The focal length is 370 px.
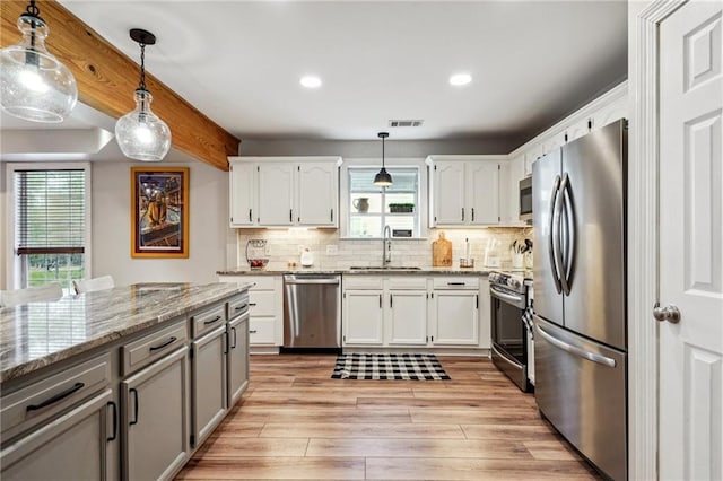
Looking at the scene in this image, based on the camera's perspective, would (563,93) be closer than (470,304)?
Yes

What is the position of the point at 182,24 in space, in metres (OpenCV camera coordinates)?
(-1.05, -1.27, 2.19)

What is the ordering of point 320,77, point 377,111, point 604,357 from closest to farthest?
point 604,357 < point 320,77 < point 377,111

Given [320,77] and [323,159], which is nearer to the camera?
[320,77]

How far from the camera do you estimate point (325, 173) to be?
4504 mm

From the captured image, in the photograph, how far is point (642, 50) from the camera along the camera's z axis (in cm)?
157

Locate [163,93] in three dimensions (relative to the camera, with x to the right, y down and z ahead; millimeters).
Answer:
(-1650, -1227, 3100)

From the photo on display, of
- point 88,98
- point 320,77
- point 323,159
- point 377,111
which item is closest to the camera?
point 88,98

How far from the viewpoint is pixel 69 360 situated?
119cm

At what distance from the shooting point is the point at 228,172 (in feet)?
15.6

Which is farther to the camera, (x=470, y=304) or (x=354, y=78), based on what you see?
(x=470, y=304)

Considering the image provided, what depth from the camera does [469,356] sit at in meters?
4.13

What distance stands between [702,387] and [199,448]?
2455mm

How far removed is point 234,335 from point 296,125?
2.49m

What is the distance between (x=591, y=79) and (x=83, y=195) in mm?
5940

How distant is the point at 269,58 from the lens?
259cm

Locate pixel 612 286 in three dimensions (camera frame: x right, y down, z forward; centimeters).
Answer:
(121, 22, 179)

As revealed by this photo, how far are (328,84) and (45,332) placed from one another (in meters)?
2.48

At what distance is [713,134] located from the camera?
128cm

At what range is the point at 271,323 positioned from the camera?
420 centimetres

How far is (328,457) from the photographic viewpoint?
2.14 m

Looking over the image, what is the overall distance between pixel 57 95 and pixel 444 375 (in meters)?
3.40

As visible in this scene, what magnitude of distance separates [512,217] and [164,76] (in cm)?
372
